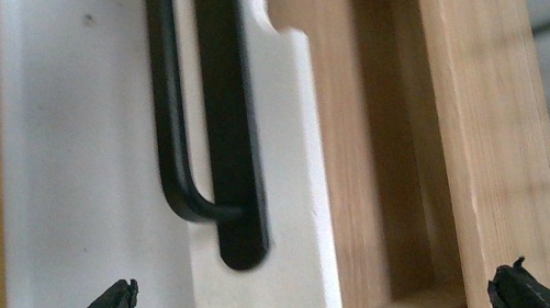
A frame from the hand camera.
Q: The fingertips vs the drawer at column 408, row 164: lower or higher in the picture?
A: Lower
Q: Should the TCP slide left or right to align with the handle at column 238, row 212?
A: Left
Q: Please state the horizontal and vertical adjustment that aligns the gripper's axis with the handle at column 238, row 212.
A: 1.6cm to the left, 2.3cm down
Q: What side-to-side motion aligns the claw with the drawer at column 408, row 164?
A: 11.3cm to the right
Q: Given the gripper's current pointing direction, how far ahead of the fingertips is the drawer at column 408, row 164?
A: About 24.1cm
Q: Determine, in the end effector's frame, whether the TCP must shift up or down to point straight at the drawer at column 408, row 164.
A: Down
